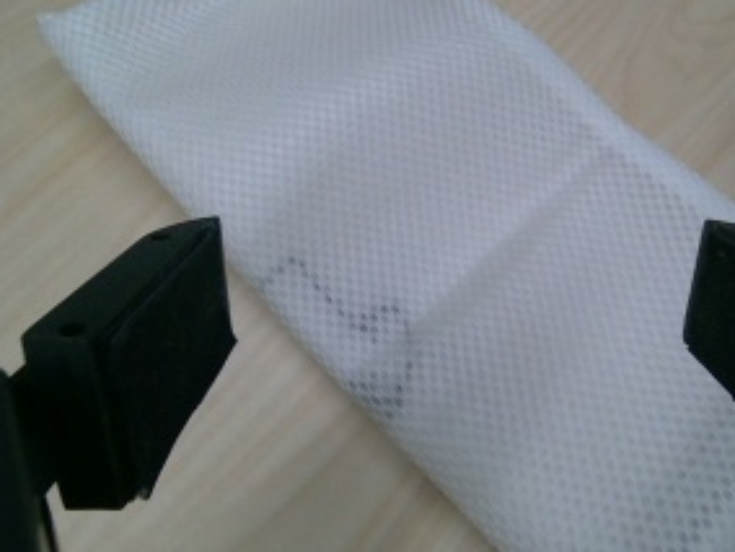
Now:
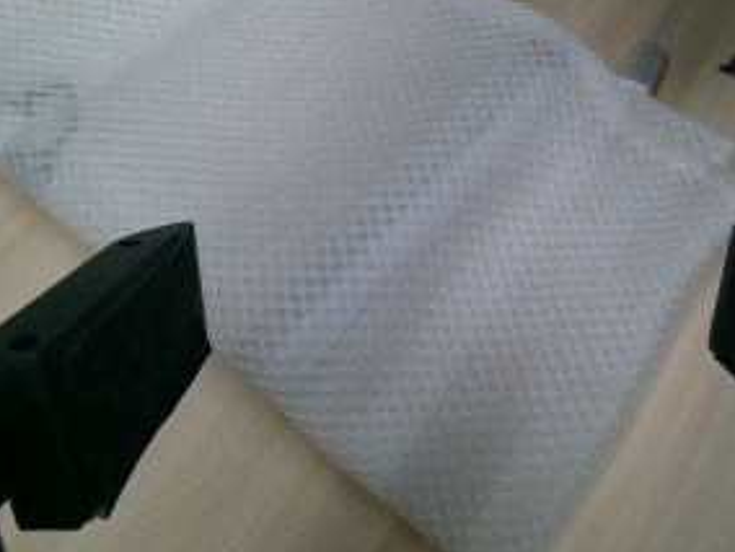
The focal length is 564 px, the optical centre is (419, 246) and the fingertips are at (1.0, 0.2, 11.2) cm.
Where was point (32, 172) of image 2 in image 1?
[383, 403]
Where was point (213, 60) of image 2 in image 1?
[515, 291]
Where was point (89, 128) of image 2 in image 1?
[426, 364]
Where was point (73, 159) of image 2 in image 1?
[418, 395]
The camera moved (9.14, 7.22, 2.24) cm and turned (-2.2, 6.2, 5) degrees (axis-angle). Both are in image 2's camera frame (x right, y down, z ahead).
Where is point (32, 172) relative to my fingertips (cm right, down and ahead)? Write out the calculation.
In image 1: (383, 403)
Lens distortion: small
With the camera's turn undone = (383, 403) rotated by (2.2, -6.2, -5) degrees = (335, 387)
Disparity in x = 335 − 32 = 303 px
Pixels from centre = 335 − 419 = -84 px
Depth = (focal length × move right − pixels from centre × move ahead) / disparity = (564 × 9.14 − (-84) × 2.24) / 303 = (5154.96 − (-188.16)) / 303 = 5343.12 / 303 = 17.6 cm
Right of the camera = (x − centre x) × depth / focal length = (32 − 419) × 17.6 / 564 = -12.1 cm
Down from the camera = (y − centre y) × depth / focal length = (172 − 246) × 17.6 / 564 = -2.3 cm
From the fingertips = (right, down, depth) − fingertips = (-12.1, -2.3, 17.6) − (1.0, 0.2, 11.2) = (-13.1, -2.5, 6.4) cm
Would closing now pinch that exact spot? no
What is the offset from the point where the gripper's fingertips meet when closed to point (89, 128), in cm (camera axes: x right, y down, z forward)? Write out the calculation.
In image 1: (426, 364)
Lens distortion: small
With the camera's turn undone = (426, 364) rotated by (2.2, -6.2, -5) degrees = (374, 344)
Disparity in x = 374 − 89 = 285 px
Pixels from centre = 374 − 419 = -45 px
Depth = (focal length × move right − pixels from centre × move ahead) / disparity = (564 × 9.14 − (-45) × 2.24) / 285 = (5154.96 − (-100.8)) / 285 = 5255.76 / 285 = 18.4 cm
Right of the camera = (x − centre x) × depth / focal length = (89 − 419) × 18.4 / 564 = -10.8 cm
Down from the camera = (y − centre y) × depth / focal length = (128 − 246) × 18.4 / 564 = -3.8 cm
From the fingertips = (right, down, depth) − fingertips = (-10.8, -3.8, 18.4) − (1.0, 0.2, 11.2) = (-11.8, -4.0, 7.2) cm
Would closing now pinch that exact spot? no
